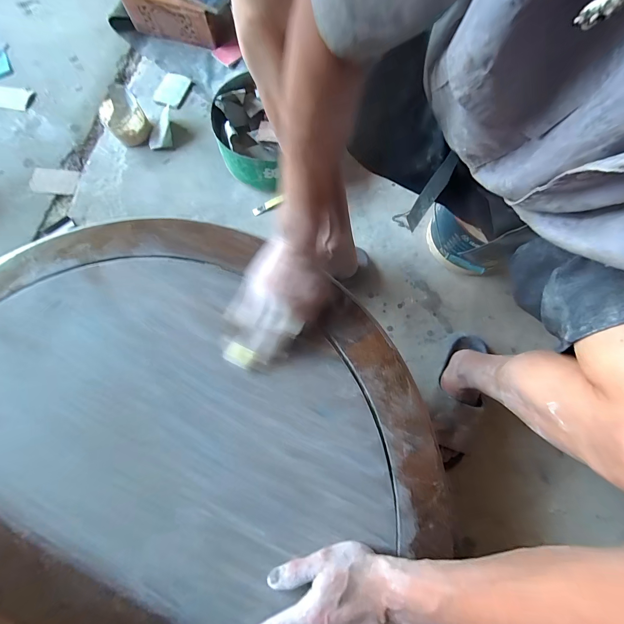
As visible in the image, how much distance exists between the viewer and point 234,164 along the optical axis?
2.209 ft

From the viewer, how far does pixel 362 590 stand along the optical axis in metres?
0.29

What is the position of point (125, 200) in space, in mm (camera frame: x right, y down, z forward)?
(-447, -267, 708)

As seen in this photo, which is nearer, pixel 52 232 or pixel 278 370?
pixel 278 370

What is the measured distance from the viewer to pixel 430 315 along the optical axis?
647 millimetres

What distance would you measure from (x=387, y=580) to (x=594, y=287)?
0.33 metres

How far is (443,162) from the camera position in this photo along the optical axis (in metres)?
0.40

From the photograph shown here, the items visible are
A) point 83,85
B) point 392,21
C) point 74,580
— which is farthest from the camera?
point 83,85

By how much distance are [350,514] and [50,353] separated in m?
0.43

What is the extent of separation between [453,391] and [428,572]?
307mm

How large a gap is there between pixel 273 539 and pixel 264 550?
0.045 ft

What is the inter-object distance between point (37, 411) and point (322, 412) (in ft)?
1.18

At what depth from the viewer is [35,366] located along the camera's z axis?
1.260 feet

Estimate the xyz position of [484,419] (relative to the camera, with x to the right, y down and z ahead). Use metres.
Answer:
(0.311, 0.195, 0.532)

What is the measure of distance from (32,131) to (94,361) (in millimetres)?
781

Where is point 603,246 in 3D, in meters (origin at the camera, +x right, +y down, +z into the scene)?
(0.193, -0.044, 0.195)

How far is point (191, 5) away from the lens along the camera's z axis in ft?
2.43

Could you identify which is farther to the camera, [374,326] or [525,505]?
[525,505]

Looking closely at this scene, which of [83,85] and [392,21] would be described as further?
[83,85]

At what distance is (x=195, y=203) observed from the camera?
0.71 metres

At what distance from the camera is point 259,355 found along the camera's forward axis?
37.8 cm

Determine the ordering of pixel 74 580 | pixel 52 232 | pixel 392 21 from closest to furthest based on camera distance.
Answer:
pixel 392 21
pixel 74 580
pixel 52 232

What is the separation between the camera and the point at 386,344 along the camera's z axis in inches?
15.65
